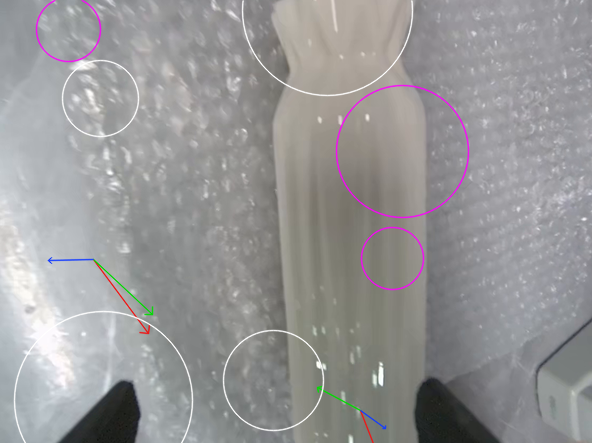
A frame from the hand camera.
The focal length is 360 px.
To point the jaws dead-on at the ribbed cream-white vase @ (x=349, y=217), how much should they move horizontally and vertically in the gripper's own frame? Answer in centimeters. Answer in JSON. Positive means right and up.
{"right_cm": 3.1, "up_cm": 2.1}
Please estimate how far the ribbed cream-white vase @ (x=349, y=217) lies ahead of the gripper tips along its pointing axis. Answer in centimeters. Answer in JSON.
{"value_cm": 5.5}
